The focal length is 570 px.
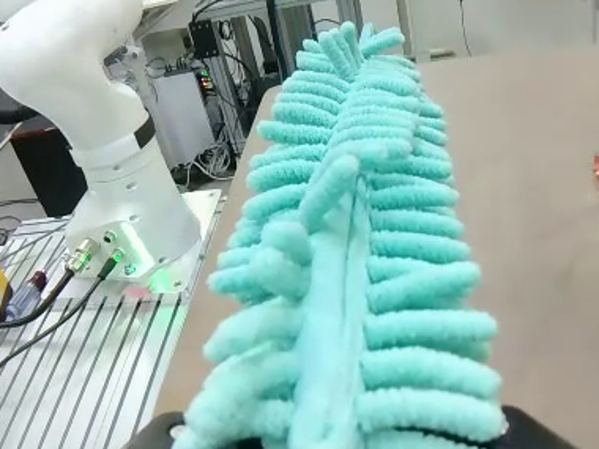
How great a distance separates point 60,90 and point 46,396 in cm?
37.0

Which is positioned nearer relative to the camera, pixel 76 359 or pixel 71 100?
pixel 71 100

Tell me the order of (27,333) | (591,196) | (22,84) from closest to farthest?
(591,196), (22,84), (27,333)

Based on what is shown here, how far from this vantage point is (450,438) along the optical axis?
3.36 inches

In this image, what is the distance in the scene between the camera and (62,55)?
0.58 m

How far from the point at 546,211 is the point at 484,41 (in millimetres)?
2974

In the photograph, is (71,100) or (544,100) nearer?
(71,100)

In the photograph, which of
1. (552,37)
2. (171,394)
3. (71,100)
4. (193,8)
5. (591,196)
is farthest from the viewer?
(552,37)

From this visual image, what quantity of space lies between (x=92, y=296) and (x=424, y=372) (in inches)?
29.40

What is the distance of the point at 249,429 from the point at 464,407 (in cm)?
3.5

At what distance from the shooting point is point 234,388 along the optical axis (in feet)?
0.29

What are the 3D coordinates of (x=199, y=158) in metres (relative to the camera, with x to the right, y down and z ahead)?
(-0.449, -0.293, 2.501)

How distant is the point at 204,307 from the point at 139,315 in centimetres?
26.0

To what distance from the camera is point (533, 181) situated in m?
0.54

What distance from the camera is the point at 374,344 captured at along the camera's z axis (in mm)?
98

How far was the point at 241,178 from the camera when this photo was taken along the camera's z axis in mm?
667

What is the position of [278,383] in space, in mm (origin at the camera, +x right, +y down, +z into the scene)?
(-4, 27, 93)

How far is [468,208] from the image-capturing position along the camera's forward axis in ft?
1.74

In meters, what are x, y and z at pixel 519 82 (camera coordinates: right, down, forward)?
(0.300, -0.192, 0.719)

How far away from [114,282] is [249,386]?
0.72 meters

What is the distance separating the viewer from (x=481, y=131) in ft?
2.09

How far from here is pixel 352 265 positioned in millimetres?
111

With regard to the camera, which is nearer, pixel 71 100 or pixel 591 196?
pixel 591 196
